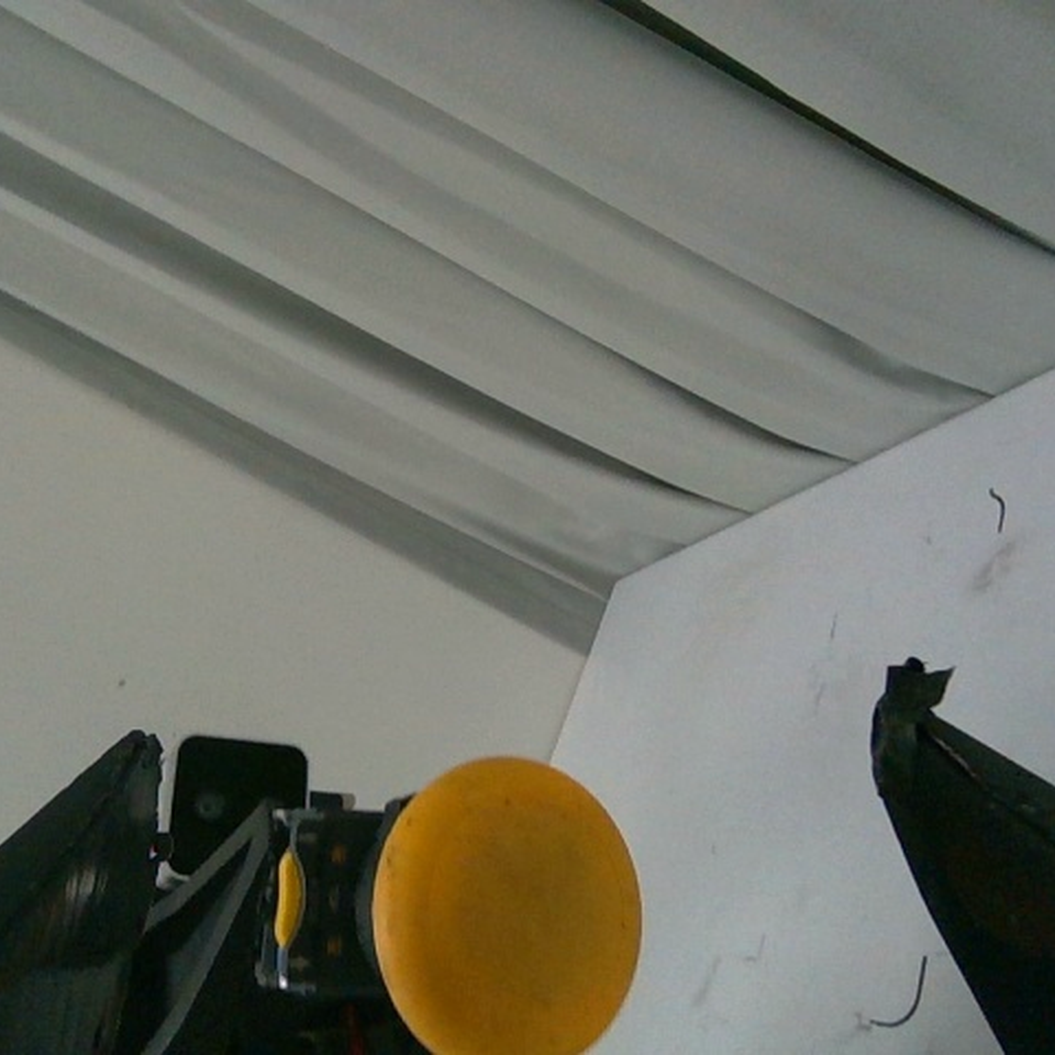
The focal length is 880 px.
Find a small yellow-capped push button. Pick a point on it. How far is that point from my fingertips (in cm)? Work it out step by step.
Where the fingertips would meet: pixel (479, 735), depth ≈ 10.0 cm
Small yellow-capped push button: pixel (508, 902), depth ≈ 9.7 cm
Forward = object depth − fingertip depth = 9.7 − 10.0 = -0.3 cm
Right of the fingertips ≈ 0.3 cm
Down from the fingertips ≈ 1.8 cm
Straight-line distance = √(forward² + right² + down²) = √((-0.3)² + 0.3² + 1.8²) = 1.8 cm
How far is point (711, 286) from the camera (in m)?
0.499
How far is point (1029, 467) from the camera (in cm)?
46.5
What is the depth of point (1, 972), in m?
0.068
